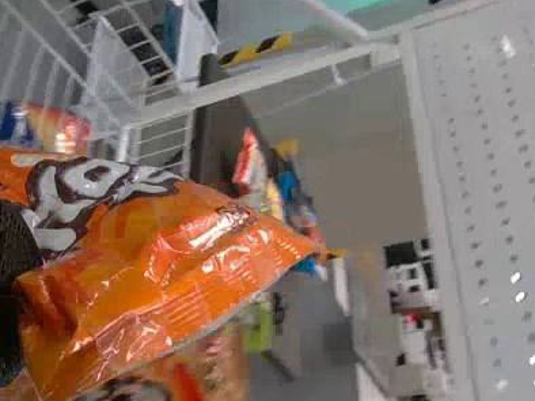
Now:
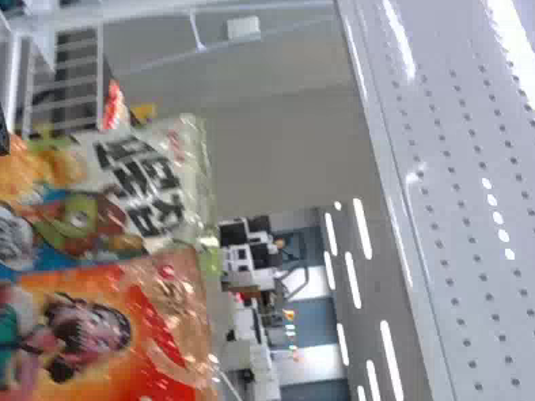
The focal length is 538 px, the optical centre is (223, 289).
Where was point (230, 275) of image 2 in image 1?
[399, 296]
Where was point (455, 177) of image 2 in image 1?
[512, 246]
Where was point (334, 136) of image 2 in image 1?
hidden
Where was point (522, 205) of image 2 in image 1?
out of view
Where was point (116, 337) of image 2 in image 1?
out of view
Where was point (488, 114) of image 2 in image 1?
out of view
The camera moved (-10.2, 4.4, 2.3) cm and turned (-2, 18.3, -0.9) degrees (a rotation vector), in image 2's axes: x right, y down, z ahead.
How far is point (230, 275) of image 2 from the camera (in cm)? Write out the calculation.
In image 1: (399, 296)
Lens distortion: small
With the camera's turn undone = (399, 296) rotated by (2, -18.3, 0.9) degrees = (221, 278)
Parallax in x = 221 − 230 = -9 px, too small to triangulate
Depth by eye ≈ 739.6 cm
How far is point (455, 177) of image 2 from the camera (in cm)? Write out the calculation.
In image 1: (512, 246)
Lens distortion: small
With the camera's turn undone = (512, 246) rotated by (2, -18.3, 0.9) degrees = (319, 235)
Parallax in x = 319 − 455 = -136 px
Pixels from centre = 319 − 223 = 96 px
Depth = (focal length × move right − pixels from centre × move ahead) / parallax = (538 × (-10.2) − 96 × 2.3) / (-136) = (-5487.6 − 220.8) / (-136) = -5708.4 / (-136) = 42.0 cm
